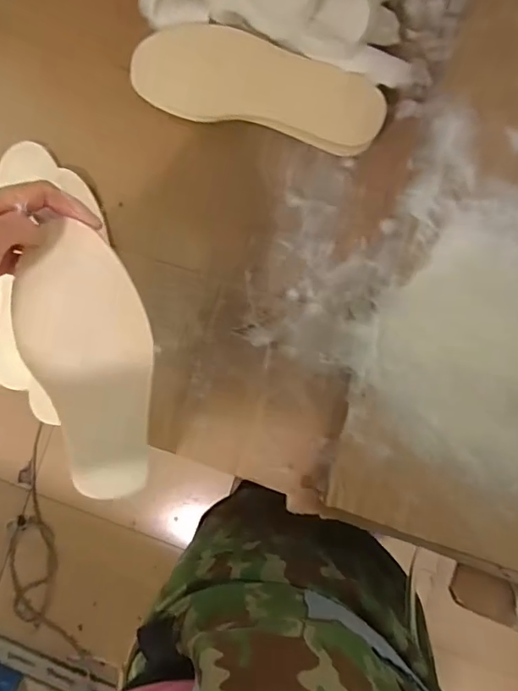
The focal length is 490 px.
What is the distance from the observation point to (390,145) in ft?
1.648

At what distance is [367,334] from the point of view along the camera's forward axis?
45.6 cm

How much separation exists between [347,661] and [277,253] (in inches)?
14.24

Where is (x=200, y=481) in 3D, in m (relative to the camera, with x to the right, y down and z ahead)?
(-0.148, 0.342, 1.234)

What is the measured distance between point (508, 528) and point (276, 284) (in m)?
0.308

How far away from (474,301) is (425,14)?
317 millimetres

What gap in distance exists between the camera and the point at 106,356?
38.0 cm

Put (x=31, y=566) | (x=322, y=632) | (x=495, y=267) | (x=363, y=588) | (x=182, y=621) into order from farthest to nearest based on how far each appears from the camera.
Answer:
(x=31, y=566) > (x=363, y=588) > (x=495, y=267) > (x=182, y=621) > (x=322, y=632)

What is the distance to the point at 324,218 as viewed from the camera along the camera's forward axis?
0.509m

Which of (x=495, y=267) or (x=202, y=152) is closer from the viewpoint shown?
(x=495, y=267)

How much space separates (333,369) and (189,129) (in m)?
0.314

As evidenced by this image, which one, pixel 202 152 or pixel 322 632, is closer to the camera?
pixel 322 632

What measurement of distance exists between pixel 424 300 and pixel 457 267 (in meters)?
0.041

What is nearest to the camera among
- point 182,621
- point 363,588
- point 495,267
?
point 182,621

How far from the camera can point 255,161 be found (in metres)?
0.528

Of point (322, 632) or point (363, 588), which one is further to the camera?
point (363, 588)

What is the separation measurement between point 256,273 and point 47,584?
1137 millimetres

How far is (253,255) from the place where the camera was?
516 mm

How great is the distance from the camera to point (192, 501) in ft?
4.044

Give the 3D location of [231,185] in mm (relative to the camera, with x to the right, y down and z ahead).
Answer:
(-30, -172, 530)

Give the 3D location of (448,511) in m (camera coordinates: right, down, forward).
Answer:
(0.167, 0.147, 0.433)

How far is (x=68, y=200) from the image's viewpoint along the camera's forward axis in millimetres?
344

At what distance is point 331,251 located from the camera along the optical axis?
1.655 feet
